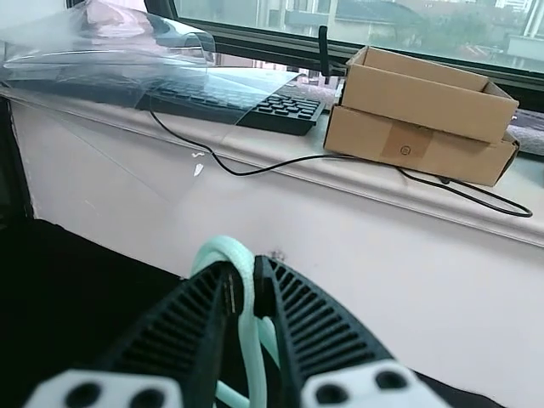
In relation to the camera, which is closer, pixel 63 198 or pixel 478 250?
pixel 478 250

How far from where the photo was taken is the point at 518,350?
449mm

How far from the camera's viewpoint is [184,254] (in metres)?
0.61

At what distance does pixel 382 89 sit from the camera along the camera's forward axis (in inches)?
14.38

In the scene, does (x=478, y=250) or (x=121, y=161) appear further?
(x=121, y=161)

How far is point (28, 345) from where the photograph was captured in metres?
0.50

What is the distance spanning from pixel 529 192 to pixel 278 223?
28.7cm

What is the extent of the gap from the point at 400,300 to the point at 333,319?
0.42 metres

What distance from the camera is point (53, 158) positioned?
664 millimetres

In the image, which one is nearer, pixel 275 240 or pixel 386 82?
pixel 386 82

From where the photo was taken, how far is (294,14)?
0.76m

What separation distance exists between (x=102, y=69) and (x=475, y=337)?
59.0 centimetres

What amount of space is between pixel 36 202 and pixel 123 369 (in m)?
0.80

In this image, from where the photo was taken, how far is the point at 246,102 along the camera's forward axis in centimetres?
50.1

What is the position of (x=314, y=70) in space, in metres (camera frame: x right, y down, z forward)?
(0.066, -0.270, 0.771)

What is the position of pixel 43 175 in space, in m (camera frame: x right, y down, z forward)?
(-0.432, -0.052, 0.700)

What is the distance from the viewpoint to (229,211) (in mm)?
531

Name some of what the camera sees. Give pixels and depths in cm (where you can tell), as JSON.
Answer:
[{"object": "white wall", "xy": [382, 256], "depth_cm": 46.6}, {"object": "trailing black cable", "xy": [247, 172]}, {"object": "window", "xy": [382, 20]}, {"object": "clear plastic sheet", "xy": [111, 51]}, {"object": "pale ledge", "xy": [280, 156], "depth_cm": 43.7}, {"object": "black keyboard", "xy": [256, 97], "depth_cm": 51.7}]
